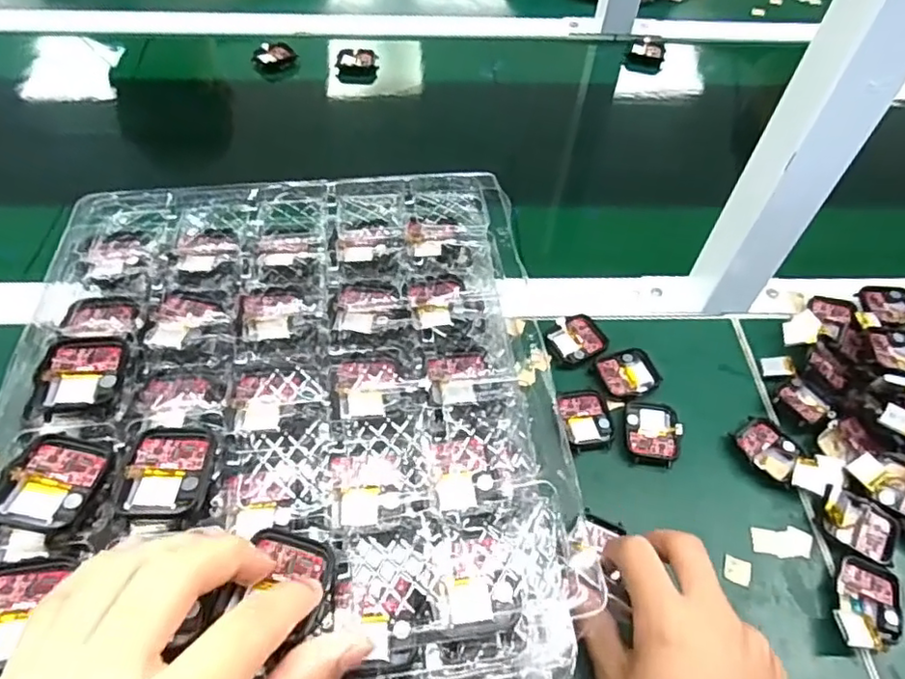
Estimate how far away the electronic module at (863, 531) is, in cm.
38.1
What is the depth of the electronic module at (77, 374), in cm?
29.7
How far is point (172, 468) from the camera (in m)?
0.27
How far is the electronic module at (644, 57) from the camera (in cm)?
73.5
